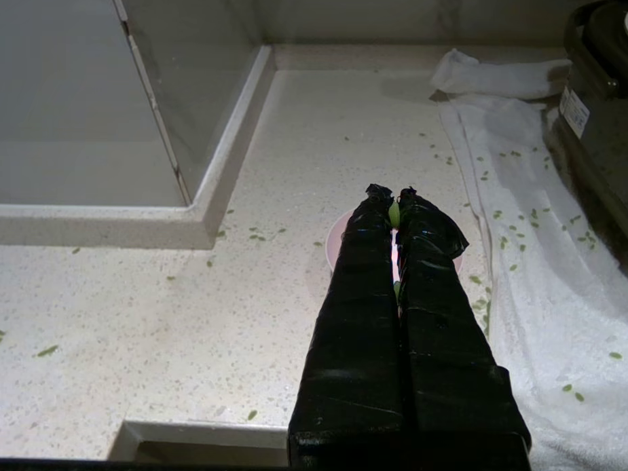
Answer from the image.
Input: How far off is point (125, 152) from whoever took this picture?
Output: 0.401 metres
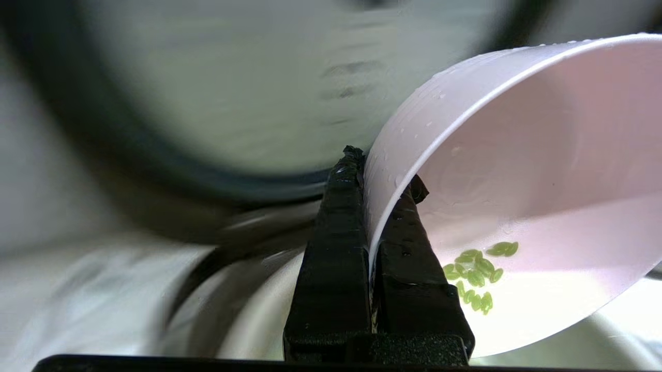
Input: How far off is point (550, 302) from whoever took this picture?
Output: 0.168 metres
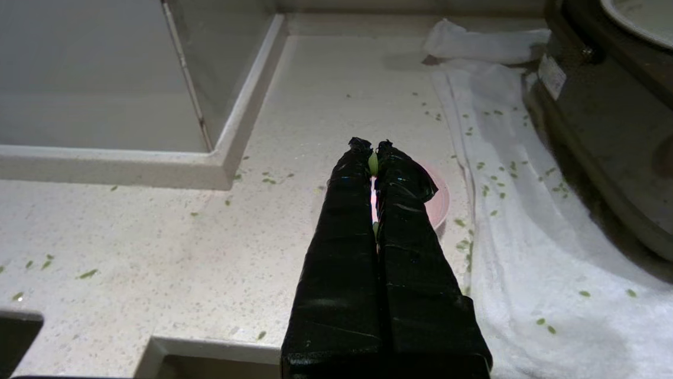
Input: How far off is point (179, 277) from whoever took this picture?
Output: 0.374 metres
